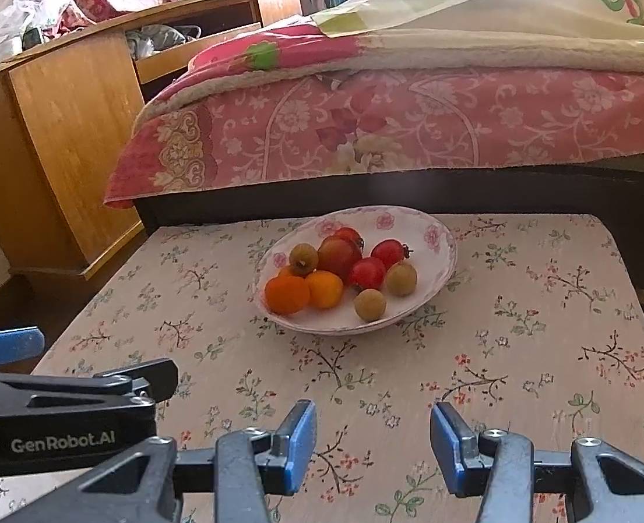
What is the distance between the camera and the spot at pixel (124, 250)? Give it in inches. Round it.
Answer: 39 in
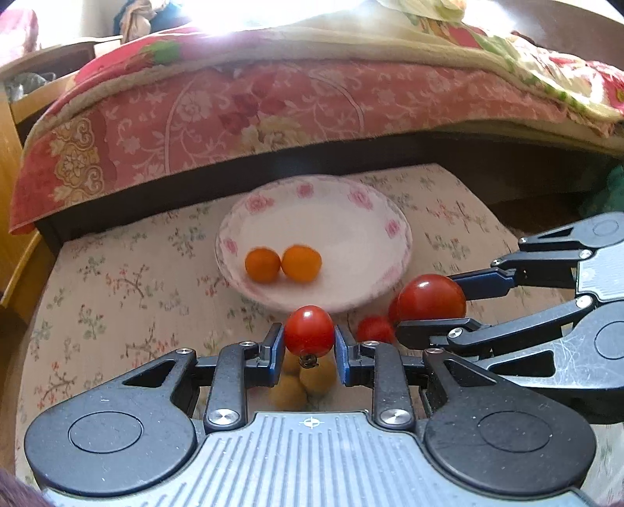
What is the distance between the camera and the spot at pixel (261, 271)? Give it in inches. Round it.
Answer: 10 in
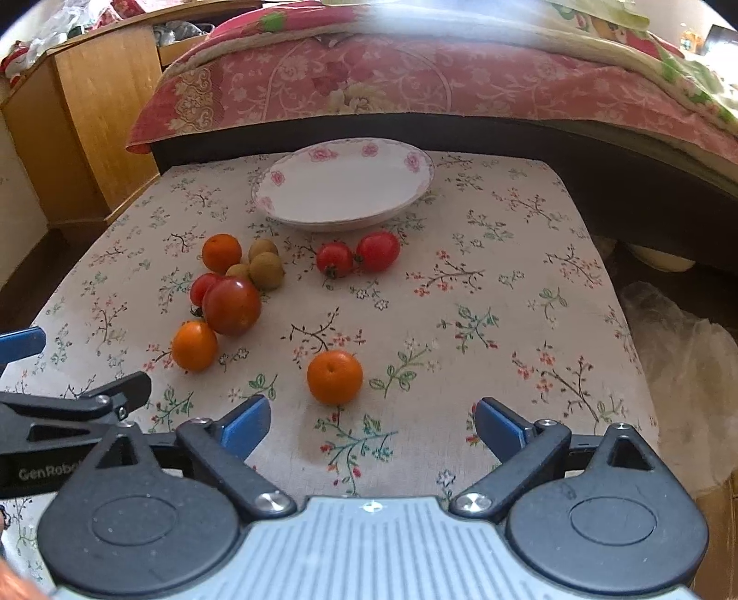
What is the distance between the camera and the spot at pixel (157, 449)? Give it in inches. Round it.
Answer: 3 in
